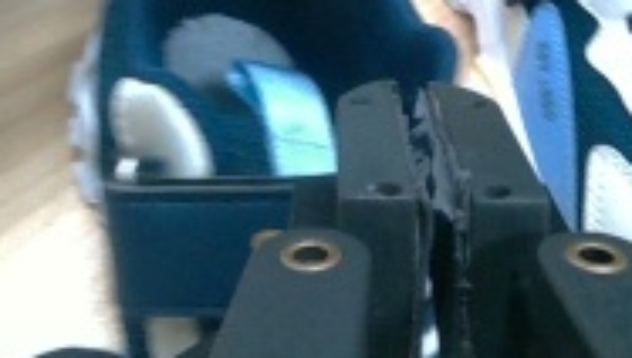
Which lies at a shorter distance from the camera: the surface at <184, 295> or the surface at <5, 72>?
=> surface at <184, 295>
What's the depth of the surface at <167, 244> in this frame in metres? Number only.
=> 0.100
I'd like the distance from the camera to the surface at <488, 238>. (Unit: metres) Number only.
=> 0.082
Which one is more in the foreground, the surface at <288, 224> or the surface at <353, 21>?
=> surface at <288, 224>
Depth to the surface at <299, 207>, please. (Unit: metres) Number only.
=> 0.095
In the actual world, the surface at <353, 21> is how far from the surface at <299, 207> in metres? Number only.
=> 0.088
